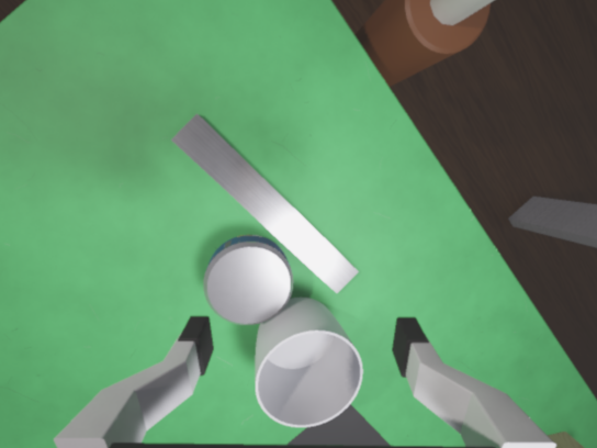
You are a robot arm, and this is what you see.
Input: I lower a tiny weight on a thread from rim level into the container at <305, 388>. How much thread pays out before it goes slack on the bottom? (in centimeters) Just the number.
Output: 7.0
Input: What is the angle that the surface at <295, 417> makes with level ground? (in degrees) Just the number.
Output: 90
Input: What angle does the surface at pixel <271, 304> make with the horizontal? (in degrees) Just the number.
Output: 0
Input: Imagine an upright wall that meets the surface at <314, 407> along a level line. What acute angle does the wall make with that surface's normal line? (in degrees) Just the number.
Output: 89
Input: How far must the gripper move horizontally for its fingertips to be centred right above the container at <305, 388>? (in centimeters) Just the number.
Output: 11.3
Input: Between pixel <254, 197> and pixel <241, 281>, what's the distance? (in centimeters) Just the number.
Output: 8.2
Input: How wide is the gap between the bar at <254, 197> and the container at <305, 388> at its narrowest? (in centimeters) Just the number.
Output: 2.0
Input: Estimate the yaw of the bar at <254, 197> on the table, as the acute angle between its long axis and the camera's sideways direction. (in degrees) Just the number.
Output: 45
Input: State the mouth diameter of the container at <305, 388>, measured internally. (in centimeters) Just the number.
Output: 9.5
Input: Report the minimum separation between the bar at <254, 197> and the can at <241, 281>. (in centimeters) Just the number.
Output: 0.5
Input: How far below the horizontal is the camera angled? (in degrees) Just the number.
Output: 74
